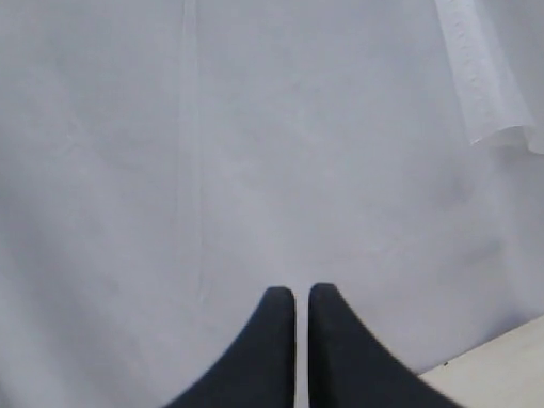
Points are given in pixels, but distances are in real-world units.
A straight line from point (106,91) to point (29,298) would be 30.2 cm long.
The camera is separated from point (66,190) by 72.7 cm.
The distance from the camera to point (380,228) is 73.2 cm.
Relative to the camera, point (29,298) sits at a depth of 73.3 cm.
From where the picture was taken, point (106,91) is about 72.2 cm away.
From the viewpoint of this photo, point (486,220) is 73.2 cm away.
